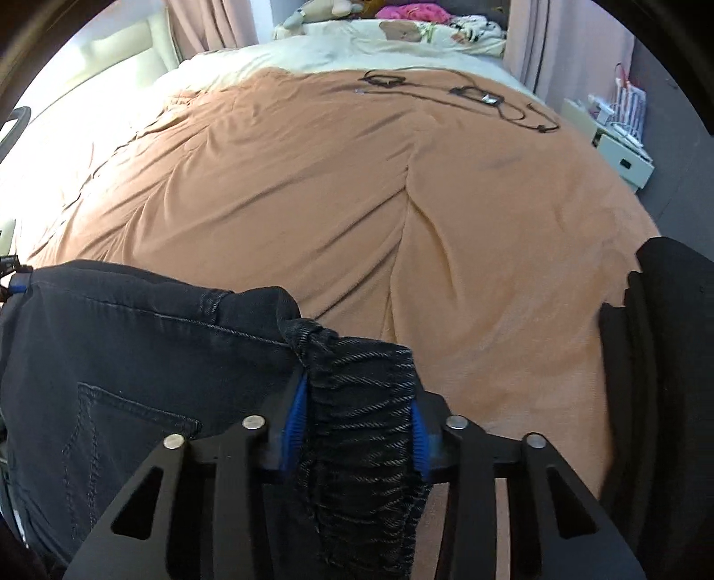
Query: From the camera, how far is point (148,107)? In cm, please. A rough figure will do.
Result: I'd say 70 cm.
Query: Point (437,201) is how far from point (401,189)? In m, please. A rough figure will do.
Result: About 0.05 m, straight-line.
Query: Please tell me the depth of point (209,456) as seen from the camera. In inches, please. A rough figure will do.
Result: Close to 3 in.
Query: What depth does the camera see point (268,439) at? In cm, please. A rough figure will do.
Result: Close to 8 cm.
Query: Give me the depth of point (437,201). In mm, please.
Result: Estimated at 307 mm.
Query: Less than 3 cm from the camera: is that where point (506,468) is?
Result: nope
